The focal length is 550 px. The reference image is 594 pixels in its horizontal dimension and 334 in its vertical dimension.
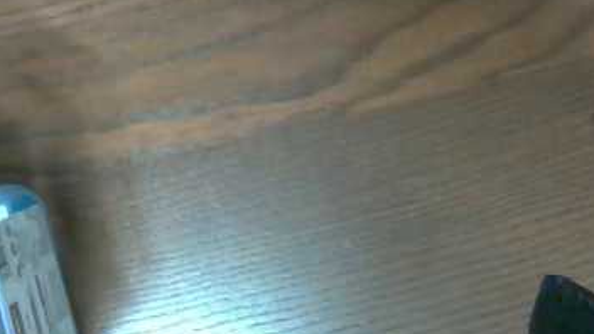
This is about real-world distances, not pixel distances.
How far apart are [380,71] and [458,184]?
67mm

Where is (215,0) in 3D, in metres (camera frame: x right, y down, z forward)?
(-0.041, -0.083, 0.264)

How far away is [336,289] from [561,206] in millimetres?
116

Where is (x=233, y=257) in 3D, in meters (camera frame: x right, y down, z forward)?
(-0.032, 0.044, 0.276)

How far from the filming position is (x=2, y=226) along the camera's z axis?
0.216 metres

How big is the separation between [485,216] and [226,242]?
0.417ft

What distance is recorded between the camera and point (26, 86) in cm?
26.5

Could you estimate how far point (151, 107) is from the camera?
0.879 ft

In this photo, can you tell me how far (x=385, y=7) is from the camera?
0.266 m

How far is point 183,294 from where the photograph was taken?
27.7 cm

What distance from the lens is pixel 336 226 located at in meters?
0.276

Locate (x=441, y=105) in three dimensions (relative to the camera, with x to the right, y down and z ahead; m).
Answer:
(0.070, -0.031, 0.271)

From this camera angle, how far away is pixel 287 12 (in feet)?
0.871

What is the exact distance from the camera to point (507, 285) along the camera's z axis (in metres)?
0.280

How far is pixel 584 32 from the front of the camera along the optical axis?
0.885ft

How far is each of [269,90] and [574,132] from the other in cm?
15.0

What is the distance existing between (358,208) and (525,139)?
8.8cm

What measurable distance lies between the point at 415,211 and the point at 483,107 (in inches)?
2.39
